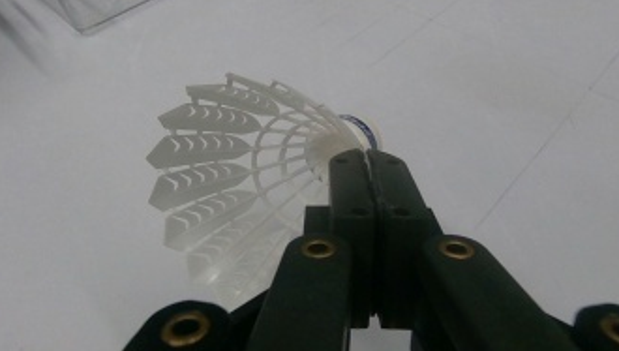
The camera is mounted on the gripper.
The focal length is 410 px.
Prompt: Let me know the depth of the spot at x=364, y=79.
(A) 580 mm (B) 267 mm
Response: B

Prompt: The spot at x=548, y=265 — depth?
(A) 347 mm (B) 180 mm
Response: B

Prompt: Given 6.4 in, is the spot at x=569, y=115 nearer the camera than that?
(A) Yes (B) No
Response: B

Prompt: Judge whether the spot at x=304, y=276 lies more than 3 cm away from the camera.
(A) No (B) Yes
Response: B

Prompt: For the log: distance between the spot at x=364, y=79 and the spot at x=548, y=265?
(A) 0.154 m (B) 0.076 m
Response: A

